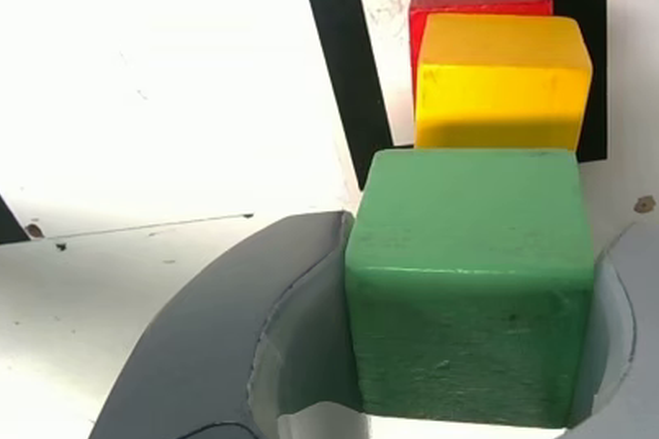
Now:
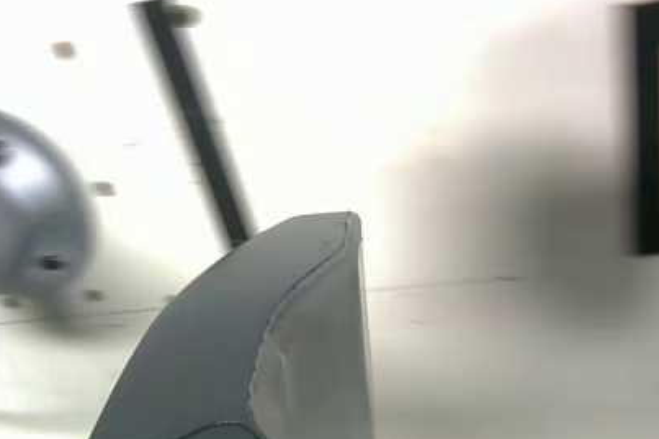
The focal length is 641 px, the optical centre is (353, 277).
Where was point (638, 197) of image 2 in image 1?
[356, 124]
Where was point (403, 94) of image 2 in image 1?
[89, 16]
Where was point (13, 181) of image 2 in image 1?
out of view
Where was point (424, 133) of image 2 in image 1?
[123, 60]
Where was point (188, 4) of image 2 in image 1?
out of view
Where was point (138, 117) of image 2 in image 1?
out of view
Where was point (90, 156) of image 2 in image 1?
out of view
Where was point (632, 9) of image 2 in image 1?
out of view
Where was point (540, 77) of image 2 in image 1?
out of view
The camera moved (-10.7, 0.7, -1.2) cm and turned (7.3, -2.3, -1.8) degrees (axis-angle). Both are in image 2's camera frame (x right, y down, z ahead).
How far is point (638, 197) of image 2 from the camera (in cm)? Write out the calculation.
In image 1: (356, 124)
Lens distortion: small
Without the rotation = (356, 124) rotated by (-7.3, 2.3, 1.8) degrees = (385, 209)
Parallax in x = 385 - 638 = -253 px
Pixels from centre = 385 - 353 = 32 px
Depth = (focal length * move right - pixels from centre * move ahead) / parallax = (641 * (-10.7) - 32 * (-1.2)) / (-253) = (-6858.7 - (-38.4)) / (-253) = -6820.3 / (-253) = 27.0 cm
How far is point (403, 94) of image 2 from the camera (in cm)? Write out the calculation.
In image 1: (89, 16)
Lens distortion: small
Without the rotation = (89, 16) rotated by (-7.3, 2.3, 1.8) degrees = (136, 103)
Parallax in x = 136 - 403 = -267 px
Pixels from centre = 136 - 353 = -217 px
Depth = (focal length * move right - pixels from centre * move ahead) / parallax = (641 * (-10.7) - (-217) * (-1.2)) / (-267) = (-6858.7 - 260.4) / (-267) = -7119.1 / (-267) = 26.7 cm
